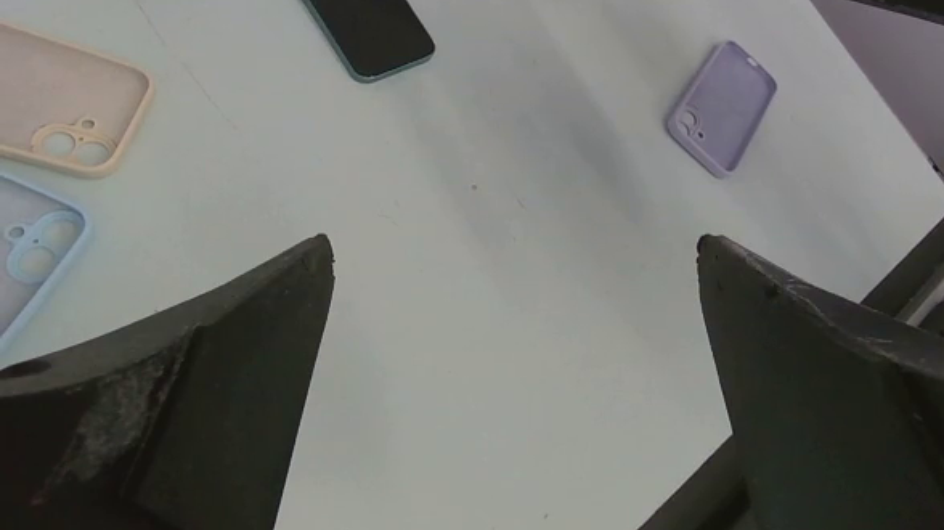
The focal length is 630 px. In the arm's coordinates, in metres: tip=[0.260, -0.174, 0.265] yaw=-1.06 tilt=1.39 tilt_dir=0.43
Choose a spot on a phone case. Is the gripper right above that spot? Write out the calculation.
Phone case: at (73, 103)
Going straight down, the gripper lands at: (343, 403)
Error right in the image ≈ -0.176 m
Error up in the image ≈ 0.156 m
Image right, in the arm's axes = (cos(yaw), sin(yaw)) = (cos(-1.06), sin(-1.06)) = (0.489, -0.872)
Image up, in the arm's axes = (-sin(yaw), cos(yaw)) = (0.872, 0.489)
Move = error right × image right + error up × image up = -0.176 × (0.489, -0.872) + 0.156 × (0.872, 0.489) = (0.050, 0.230) m
Target = tip + move = (0.260, -0.174) + (0.050, 0.230) = (0.310, 0.056) m
Length of the move = √(0.050² + 0.230²) = 0.235 m
Lined up (within 0.02 m)? 0.235 ≥ 0.02, so no
